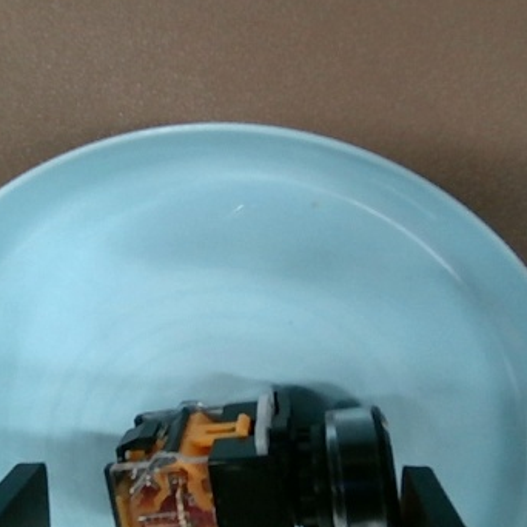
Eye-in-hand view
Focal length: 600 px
Q: Measure the gap from the fingertips to the blue plate at [227, 205]. In m, please.
A: 0.081 m
Q: Tell me the horizontal and vertical moves to align the end effector with the orange switch at [250, 492]. In m, please.
A: 0.008 m right, then 0.014 m up
